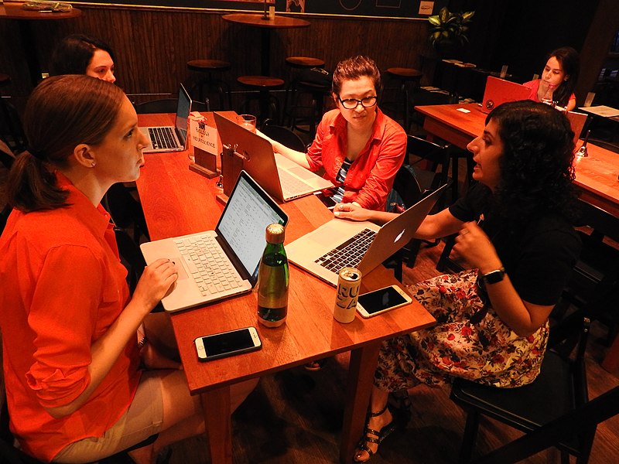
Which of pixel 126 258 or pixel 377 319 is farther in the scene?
pixel 126 258

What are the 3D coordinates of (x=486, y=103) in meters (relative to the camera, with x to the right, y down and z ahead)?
(1.42, -1.03, 3.41)

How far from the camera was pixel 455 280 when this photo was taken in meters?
1.62

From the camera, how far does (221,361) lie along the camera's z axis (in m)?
1.03

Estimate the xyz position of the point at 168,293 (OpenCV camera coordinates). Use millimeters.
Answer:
(-395, 172, 1186)

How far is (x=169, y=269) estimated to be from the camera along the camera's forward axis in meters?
1.16

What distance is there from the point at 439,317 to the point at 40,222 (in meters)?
1.28

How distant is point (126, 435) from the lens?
3.61 feet

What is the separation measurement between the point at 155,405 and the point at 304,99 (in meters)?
5.00

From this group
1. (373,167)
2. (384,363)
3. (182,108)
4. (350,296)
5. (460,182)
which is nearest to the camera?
(350,296)

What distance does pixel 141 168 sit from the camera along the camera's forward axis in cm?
204

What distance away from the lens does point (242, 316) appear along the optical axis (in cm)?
117

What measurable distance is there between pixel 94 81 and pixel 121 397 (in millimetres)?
806

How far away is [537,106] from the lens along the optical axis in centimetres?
127

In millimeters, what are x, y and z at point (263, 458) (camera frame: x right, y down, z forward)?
(-178, 879, 1642)

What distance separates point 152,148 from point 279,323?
149cm

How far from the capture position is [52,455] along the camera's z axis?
102cm

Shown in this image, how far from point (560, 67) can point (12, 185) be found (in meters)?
3.72

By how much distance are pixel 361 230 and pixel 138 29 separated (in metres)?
4.19

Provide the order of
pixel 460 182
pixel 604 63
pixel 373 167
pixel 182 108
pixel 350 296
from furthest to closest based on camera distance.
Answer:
pixel 604 63, pixel 460 182, pixel 182 108, pixel 373 167, pixel 350 296

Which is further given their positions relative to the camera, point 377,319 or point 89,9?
point 89,9

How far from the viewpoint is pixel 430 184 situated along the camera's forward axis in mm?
2779

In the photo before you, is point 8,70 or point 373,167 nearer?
point 373,167
